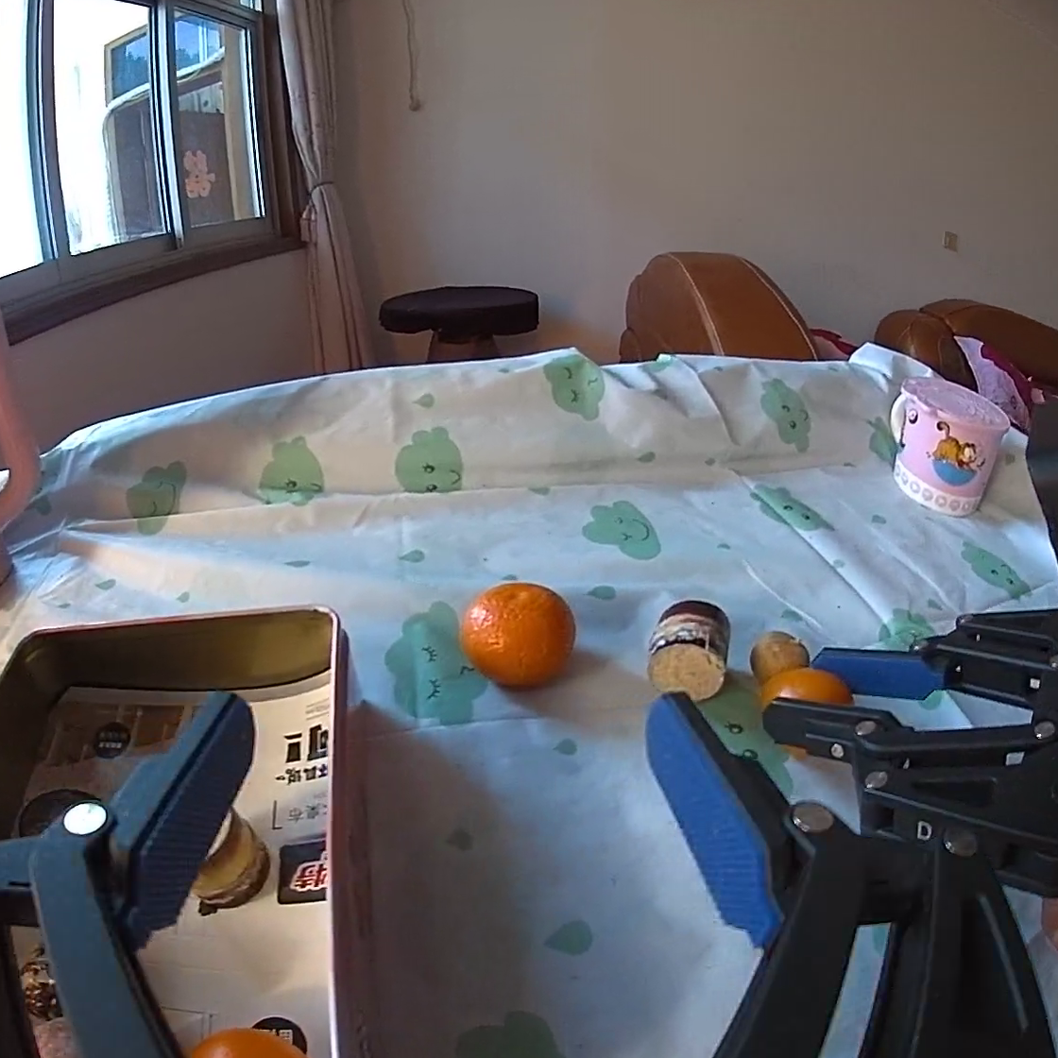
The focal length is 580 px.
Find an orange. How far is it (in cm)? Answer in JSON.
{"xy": [519, 625], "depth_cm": 22.0}
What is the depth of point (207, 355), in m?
1.61
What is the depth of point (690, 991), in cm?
11.9
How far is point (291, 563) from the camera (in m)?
0.30
